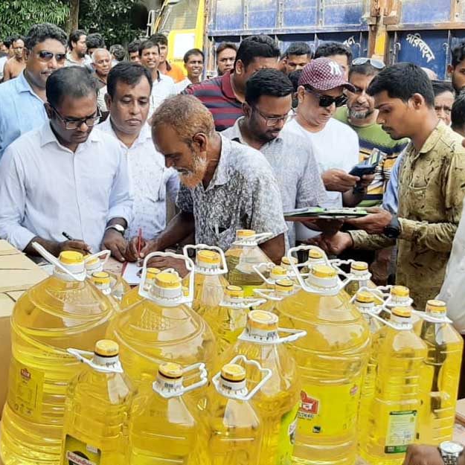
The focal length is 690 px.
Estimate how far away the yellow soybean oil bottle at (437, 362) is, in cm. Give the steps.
Opposite edges: (442, 301), (438, 443)
Real size ≈ 34.2 cm
Size in the image = √((442 - 438)² + (443 - 301)²) = 142 px
Depth = focal length · real size / size in the image = 690 · 34.2 / 142 = 166.2 cm
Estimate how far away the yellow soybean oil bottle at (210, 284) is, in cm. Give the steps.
Opposite edges: (199, 245), (203, 315)
Real size ≈ 17.4 cm
Size in the image = √((203 - 199)² + (315 - 245)²) = 70 px
Depth = focal length · real size / size in the image = 690 · 17.4 / 70 = 171.5 cm
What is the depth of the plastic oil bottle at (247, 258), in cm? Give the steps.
Opposite edges: (249, 229), (249, 295)
Real size ≈ 18.9 cm
Size in the image = 295 - 229 = 66 px
Depth = focal length · real size / size in the image = 690 · 18.9 / 66 = 197.6 cm
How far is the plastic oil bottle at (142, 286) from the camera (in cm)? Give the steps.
Opposite edges: (158, 269), (122, 308)
Real size ≈ 12.5 cm
Size in the image = √((158 - 122)² + (308 - 269)²) = 53 px
Depth = focal length · real size / size in the image = 690 · 12.5 / 53 = 162.7 cm
